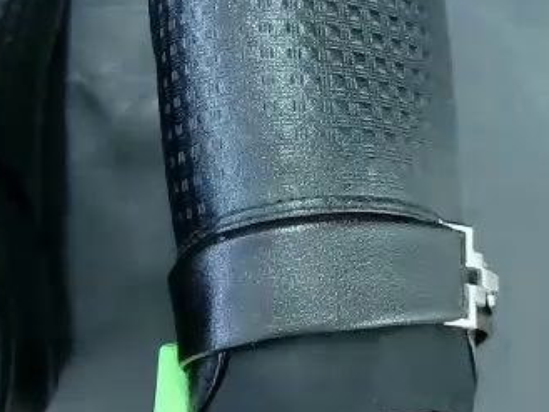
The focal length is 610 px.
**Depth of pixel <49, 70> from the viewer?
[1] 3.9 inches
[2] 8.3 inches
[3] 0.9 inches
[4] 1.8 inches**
2

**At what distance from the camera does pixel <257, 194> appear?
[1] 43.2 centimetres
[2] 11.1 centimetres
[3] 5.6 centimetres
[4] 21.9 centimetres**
2

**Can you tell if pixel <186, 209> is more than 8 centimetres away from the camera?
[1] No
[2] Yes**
2

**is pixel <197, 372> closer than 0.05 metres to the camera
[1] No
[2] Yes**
1

